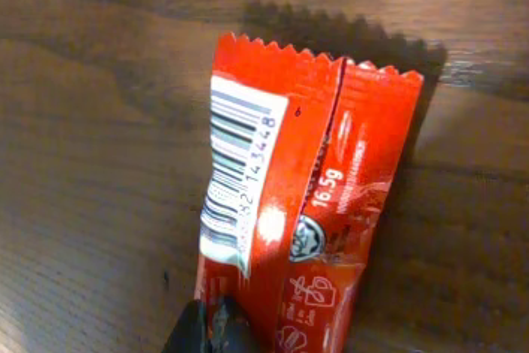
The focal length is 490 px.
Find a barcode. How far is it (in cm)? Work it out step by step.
Pixel: (247, 106)
Endpoints: (211, 258), (250, 87)
Span in pixels = √((250 - 211)² + (258 - 87)²) = 175 px
True span ≈ 3.2 cm
Depth = focal length · true span / span in pixels = 490 · 3.2 / 175 = 9.0 cm
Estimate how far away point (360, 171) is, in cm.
7.5
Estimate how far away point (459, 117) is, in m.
0.07
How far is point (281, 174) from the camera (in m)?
0.08
